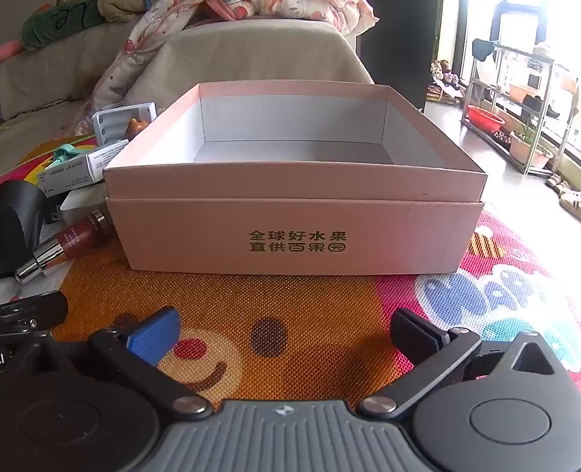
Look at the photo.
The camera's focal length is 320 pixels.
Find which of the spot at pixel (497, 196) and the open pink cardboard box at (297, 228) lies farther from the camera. It's the spot at pixel (497, 196).
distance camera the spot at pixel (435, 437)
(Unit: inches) 1.7 in.
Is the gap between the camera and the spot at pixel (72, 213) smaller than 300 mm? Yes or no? yes
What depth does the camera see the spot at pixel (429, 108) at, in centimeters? Estimated at 252.1 cm.
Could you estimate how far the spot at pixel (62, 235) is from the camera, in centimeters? Close to 17.2 cm.
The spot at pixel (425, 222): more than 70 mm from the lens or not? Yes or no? yes
